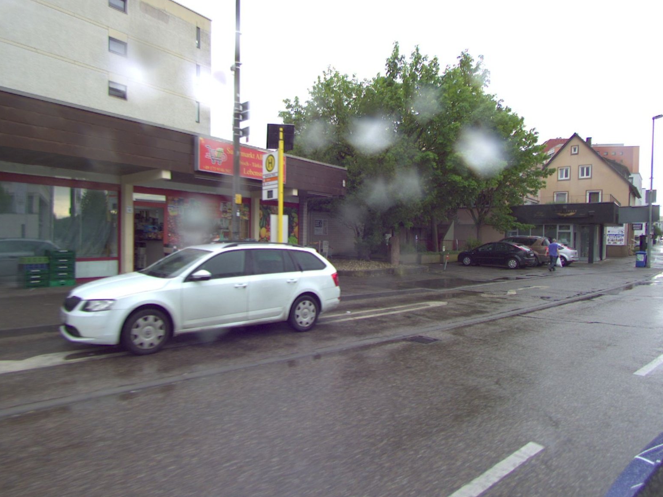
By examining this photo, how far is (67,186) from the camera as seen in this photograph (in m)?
11.0

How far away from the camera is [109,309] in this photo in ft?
17.4

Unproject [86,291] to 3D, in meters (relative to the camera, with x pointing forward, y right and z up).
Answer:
(5.57, -3.30, -0.56)

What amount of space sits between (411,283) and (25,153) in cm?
1139

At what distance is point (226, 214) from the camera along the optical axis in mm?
15227

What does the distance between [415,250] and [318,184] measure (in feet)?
37.0

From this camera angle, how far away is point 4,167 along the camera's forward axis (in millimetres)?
9762

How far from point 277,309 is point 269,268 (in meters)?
0.65

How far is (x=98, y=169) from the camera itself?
11082 mm

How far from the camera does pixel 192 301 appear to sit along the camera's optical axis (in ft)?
19.6

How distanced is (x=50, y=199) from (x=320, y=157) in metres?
10.5

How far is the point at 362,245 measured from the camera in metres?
18.7

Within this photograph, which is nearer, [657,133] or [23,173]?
[23,173]

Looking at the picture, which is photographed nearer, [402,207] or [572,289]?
[572,289]

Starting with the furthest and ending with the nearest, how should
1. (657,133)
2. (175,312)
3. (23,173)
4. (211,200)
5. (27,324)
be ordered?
(657,133) > (211,200) > (23,173) > (27,324) > (175,312)

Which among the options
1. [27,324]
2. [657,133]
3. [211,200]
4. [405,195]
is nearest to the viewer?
[27,324]

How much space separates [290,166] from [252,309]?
8.76 metres

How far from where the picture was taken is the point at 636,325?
8.83 metres

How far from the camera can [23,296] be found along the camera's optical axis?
8528 millimetres

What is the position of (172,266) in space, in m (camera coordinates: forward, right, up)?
(5.96, -2.26, -0.25)

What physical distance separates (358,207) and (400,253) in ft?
21.9

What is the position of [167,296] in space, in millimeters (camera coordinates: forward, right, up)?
(5734, -2255, -634)

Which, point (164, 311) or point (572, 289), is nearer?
point (164, 311)
